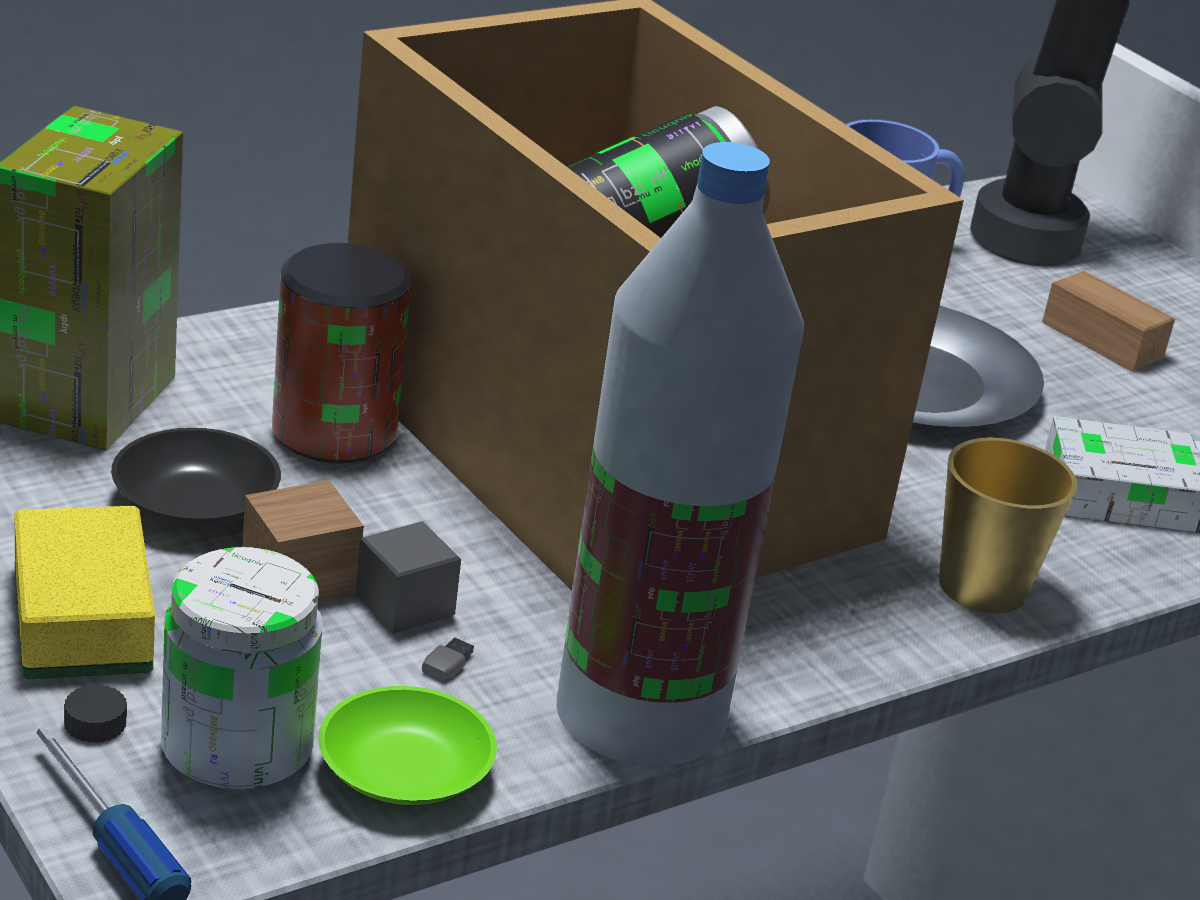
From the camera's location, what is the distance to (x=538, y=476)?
1.258 metres

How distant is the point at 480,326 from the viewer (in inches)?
50.26

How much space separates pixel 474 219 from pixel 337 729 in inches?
12.10

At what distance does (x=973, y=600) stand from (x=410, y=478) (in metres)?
0.330

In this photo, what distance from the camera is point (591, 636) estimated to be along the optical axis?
3.647 feet

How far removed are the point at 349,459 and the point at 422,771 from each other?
278 millimetres

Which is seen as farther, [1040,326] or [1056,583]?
[1040,326]

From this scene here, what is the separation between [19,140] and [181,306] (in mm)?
549

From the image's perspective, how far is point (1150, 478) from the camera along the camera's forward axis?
1375 mm

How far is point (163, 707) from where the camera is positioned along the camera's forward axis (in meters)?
1.077

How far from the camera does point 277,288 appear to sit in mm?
3124

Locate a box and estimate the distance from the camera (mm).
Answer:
(88,275), 1257 mm

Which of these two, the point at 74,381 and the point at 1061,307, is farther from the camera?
the point at 1061,307

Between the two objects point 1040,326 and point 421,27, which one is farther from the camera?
point 1040,326

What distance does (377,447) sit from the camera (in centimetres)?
133.6

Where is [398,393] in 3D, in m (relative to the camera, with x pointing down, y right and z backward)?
(-0.033, -0.118, -1.336)

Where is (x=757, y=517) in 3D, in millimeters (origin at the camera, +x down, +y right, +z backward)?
(32, 74, -1078)

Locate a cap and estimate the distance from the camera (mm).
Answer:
[95, 713], 1096 mm

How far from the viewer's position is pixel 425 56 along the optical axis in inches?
52.54
